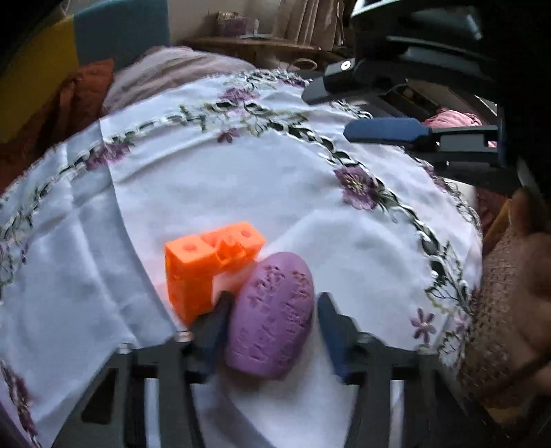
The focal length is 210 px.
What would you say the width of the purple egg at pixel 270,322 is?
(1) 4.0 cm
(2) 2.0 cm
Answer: 1
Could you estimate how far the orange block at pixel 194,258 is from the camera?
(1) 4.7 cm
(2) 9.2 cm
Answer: 2
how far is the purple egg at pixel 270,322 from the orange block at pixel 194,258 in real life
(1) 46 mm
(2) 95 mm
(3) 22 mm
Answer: 1
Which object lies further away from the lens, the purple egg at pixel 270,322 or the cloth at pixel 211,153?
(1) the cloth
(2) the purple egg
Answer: 1
